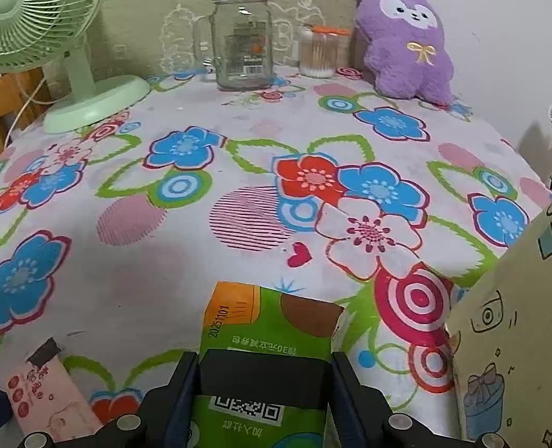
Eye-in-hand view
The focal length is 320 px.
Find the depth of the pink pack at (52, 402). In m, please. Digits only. 0.107
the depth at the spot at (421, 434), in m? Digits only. 0.062
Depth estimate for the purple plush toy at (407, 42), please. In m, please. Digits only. 0.362
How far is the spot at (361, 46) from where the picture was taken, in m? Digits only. 0.460
